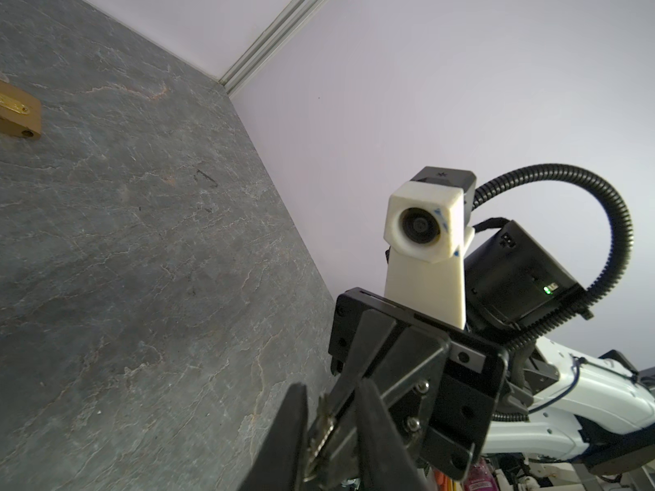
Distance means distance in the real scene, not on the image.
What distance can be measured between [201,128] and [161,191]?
211 millimetres

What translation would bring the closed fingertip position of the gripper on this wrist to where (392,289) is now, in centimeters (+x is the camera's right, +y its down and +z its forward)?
(4.1, -2.4, 7.7)

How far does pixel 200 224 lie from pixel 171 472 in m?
0.28

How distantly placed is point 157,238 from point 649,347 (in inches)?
34.41

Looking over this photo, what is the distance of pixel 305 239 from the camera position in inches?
28.62

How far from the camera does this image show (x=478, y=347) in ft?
0.51

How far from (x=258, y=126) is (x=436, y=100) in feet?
1.46

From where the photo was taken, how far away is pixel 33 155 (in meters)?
0.26

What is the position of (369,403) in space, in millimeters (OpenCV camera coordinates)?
(12, 43, 81)

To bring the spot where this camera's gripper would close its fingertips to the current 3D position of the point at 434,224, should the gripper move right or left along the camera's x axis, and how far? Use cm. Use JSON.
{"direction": "right", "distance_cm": 5.3}

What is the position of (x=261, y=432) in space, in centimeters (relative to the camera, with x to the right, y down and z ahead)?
(-7.9, 20.8, 33.1)

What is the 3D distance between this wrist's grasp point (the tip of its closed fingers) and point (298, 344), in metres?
0.39

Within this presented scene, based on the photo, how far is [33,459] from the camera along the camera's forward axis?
181 mm

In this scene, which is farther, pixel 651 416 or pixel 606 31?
pixel 606 31

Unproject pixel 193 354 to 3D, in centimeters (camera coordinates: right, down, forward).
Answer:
(-14.8, 11.2, 30.5)

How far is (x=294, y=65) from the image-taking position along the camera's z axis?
2.282 feet

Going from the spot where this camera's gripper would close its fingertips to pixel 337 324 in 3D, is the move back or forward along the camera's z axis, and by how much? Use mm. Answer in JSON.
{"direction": "forward", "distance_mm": 95}

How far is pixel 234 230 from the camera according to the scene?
466mm

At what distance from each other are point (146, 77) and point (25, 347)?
0.43m

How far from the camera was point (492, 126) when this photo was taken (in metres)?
0.58

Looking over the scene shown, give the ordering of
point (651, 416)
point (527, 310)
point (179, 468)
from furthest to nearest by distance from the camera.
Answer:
1. point (651, 416)
2. point (179, 468)
3. point (527, 310)

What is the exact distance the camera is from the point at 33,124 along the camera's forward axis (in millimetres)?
260

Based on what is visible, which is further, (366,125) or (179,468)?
(366,125)

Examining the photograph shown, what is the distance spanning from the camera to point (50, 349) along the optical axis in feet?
0.69

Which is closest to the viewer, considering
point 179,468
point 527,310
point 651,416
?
point 527,310

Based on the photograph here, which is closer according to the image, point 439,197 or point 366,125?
point 439,197

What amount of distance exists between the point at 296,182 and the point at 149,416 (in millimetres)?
567
